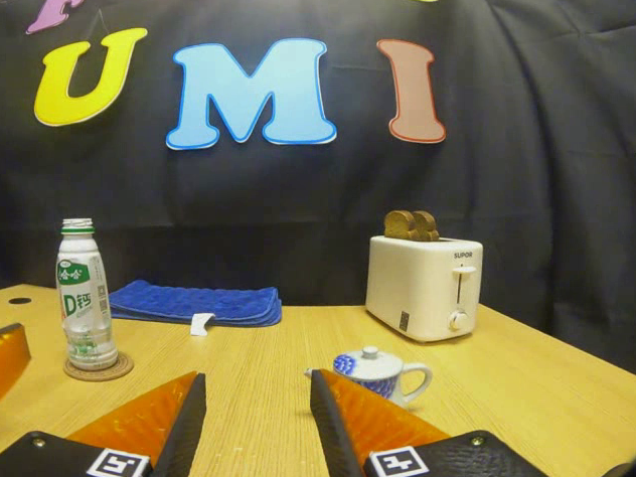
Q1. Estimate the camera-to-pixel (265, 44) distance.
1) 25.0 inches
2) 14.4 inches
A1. 1

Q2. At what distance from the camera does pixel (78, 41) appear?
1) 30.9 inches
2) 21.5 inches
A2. 2

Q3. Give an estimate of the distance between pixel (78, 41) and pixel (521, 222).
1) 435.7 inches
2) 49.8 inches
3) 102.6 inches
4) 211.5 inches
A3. 2

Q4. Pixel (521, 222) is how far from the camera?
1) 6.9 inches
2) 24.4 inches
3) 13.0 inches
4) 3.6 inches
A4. 2

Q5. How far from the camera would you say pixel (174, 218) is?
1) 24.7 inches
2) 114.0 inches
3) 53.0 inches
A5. 1

